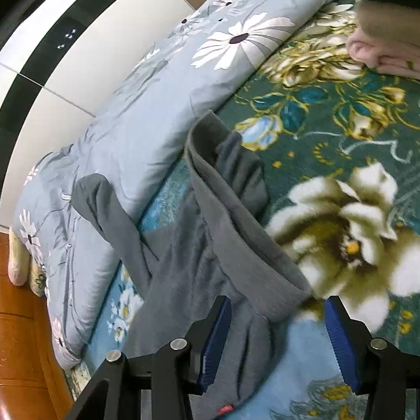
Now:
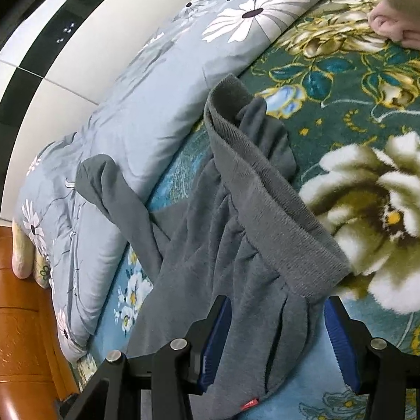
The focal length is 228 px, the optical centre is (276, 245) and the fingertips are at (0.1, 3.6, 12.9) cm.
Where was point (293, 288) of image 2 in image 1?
[257, 310]
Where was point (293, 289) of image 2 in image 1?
[257, 311]
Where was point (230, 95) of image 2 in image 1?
[209, 131]
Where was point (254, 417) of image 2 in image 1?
out of view
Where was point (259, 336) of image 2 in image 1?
[231, 349]
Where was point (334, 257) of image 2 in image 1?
[291, 285]
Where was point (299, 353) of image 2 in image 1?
[266, 366]
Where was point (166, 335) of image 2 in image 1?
[155, 347]
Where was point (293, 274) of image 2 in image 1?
[257, 299]
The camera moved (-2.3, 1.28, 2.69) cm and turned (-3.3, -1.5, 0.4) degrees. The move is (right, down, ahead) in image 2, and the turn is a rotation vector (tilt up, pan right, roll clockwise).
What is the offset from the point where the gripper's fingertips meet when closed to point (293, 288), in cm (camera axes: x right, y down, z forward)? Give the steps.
In image 1: (257, 310)
Lens distortion: small
Corrected for the turn = (257, 310) rotated by (3.3, 1.5, -0.4) degrees = (264, 296)
Shift in x = 264 - 293 = -29 px
Pixels from centre = 264 - 276 = -12 px
Depth = (focal length * move right - pixels from centre * move ahead) / shift = (228 * (-2.3) - (-12) * 2.69) / (-29) = (-524.4 - (-32.28)) / (-29) = -492.12 / (-29) = 17.0 cm
Right of the camera = (x - centre x) * depth / focal length = (293 - 276) * 17.0 / 228 = 1.3 cm
Down from the camera = (y - centre y) * depth / focal length = (288 - 245) * 17.0 / 228 = 3.2 cm
From the fingertips = (right, down, depth) - fingertips = (1.3, 3.2, 17.0) - (0.1, 3.6, 12.9) = (1.2, -0.4, 4.1) cm
Between the fingers? no
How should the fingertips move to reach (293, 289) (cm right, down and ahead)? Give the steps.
In image 1: (257, 311)
Lens distortion: small
Corrected for the turn = (257, 311) rotated by (3.3, 1.5, -0.4) degrees = (264, 297)
Shift in x = 264 - 293 = -29 px
Pixels from centre = 264 - 276 = -12 px
Depth = (focal length * move right - pixels from centre * move ahead) / shift = (228 * (-2.3) - (-12) * 2.69) / (-29) = (-524.4 - (-32.28)) / (-29) = -492.12 / (-29) = 17.0 cm
Right of the camera = (x - centre x) * depth / focal length = (293 - 276) * 17.0 / 228 = 1.3 cm
Down from the camera = (y - centre y) * depth / focal length = (289 - 245) * 17.0 / 228 = 3.3 cm
From the fingertips = (right, down, depth) - fingertips = (1.3, 3.3, 17.0) - (0.1, 3.6, 12.9) = (1.2, -0.3, 4.1) cm
Between the fingers? no
